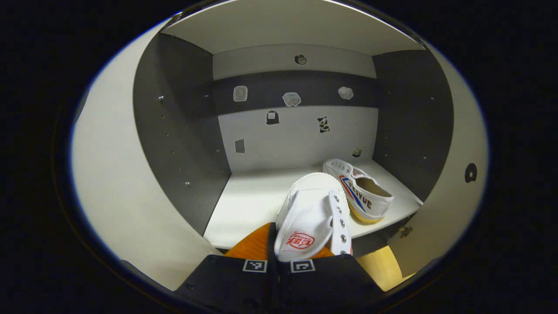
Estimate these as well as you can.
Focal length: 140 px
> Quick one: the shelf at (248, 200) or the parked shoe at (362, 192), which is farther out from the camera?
shelf
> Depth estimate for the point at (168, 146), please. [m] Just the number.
0.153
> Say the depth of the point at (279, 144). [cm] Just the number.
40.0
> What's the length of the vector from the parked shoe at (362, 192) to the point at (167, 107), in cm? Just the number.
35.9
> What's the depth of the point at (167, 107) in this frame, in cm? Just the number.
14.4
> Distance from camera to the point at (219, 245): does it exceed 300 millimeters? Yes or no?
No
